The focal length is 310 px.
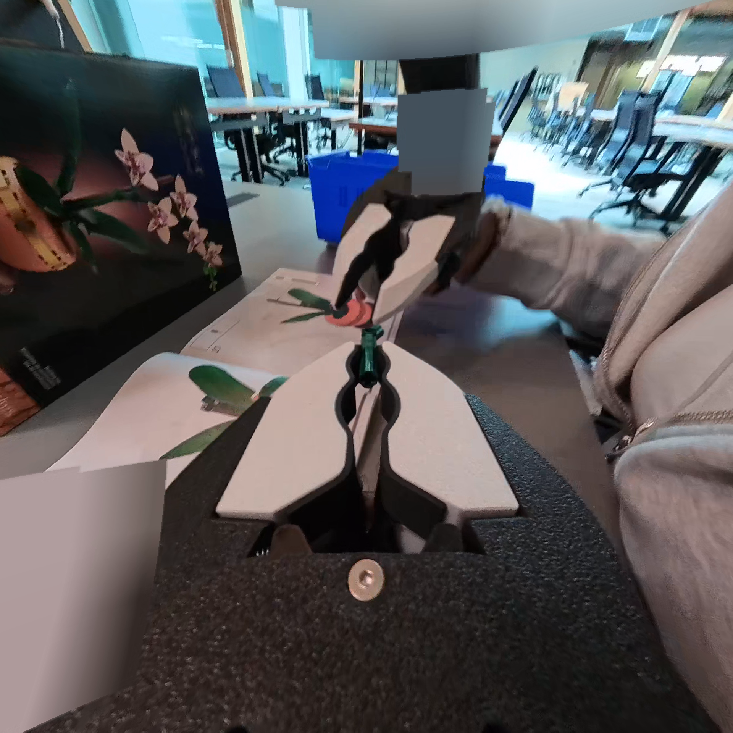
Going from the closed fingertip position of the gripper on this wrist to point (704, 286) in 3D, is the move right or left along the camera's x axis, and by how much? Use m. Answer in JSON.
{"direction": "right", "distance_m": 0.198}

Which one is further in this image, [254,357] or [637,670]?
[254,357]

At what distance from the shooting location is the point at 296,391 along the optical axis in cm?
9.8

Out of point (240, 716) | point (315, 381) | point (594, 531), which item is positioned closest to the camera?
point (240, 716)

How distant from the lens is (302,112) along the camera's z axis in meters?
3.35

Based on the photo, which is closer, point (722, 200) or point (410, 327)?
point (722, 200)

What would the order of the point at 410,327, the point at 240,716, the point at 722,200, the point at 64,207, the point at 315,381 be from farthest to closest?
the point at 410,327 > the point at 64,207 > the point at 722,200 > the point at 315,381 > the point at 240,716

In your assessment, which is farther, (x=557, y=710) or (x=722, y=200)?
(x=722, y=200)

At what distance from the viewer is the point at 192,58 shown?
3.92 meters

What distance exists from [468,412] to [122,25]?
5.79 m

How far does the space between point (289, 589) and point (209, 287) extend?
0.35 m

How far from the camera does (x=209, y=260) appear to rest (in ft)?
1.07

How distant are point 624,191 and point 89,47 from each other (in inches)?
193.83

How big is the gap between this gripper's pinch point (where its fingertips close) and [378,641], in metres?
0.11

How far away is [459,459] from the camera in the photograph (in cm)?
7.4

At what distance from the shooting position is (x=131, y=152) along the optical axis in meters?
0.23

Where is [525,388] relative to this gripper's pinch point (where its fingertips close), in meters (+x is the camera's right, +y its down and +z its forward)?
(0.133, 0.027, 0.112)

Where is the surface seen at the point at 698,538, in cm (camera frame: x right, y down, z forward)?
(13.6, 7.1, 12.6)

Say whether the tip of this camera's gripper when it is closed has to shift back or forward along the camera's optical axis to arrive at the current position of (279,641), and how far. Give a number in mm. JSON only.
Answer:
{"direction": "back", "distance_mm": 101}

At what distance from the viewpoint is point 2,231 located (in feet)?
0.58

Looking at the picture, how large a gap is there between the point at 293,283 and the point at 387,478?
13.57 inches

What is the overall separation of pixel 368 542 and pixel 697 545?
14.0 cm

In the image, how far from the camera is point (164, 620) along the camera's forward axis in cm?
4.6

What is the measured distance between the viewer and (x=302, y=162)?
3.77 metres

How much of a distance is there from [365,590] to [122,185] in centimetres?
30.6

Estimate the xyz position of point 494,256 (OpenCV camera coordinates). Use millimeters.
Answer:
(112, -96, 270)

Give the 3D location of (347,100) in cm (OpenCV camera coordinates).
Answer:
(-31.3, -431.9, 499.5)
